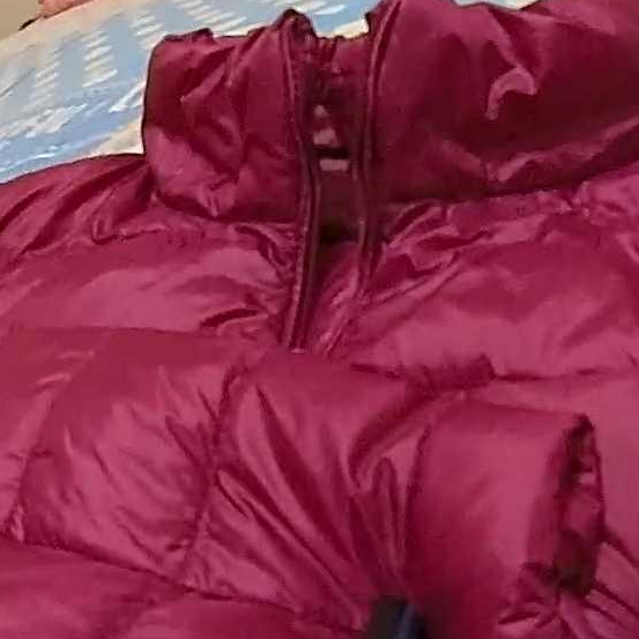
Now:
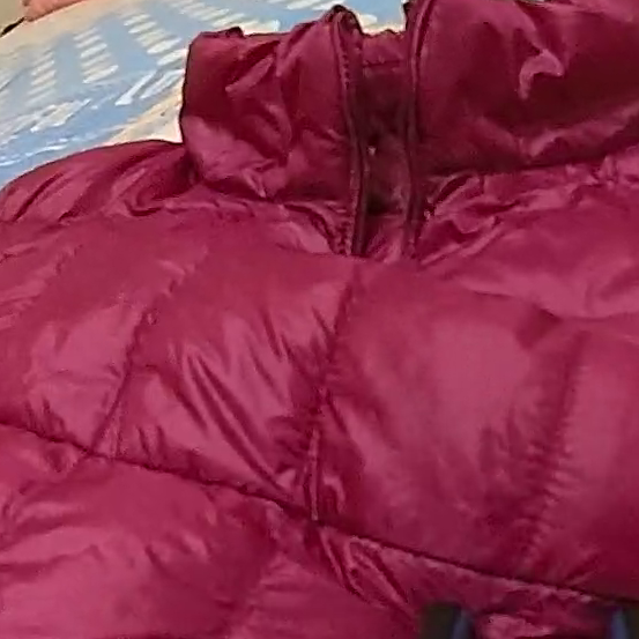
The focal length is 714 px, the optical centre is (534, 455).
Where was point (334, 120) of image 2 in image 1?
[283, 137]
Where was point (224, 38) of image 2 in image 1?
[184, 45]
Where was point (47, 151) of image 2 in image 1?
[36, 160]
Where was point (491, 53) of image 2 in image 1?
[457, 69]
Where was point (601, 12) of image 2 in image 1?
[581, 23]
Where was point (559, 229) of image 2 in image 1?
[520, 267]
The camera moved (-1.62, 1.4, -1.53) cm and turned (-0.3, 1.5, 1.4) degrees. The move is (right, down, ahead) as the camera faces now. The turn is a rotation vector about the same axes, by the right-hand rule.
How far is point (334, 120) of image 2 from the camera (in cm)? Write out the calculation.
Match in image 1: (283, 137)
Lens distortion: too large to triangulate
Depth ~ 20.4 cm
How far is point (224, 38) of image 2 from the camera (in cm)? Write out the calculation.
Match in image 1: (184, 45)
Lens distortion: too large to triangulate
Depth ~ 22.7 cm
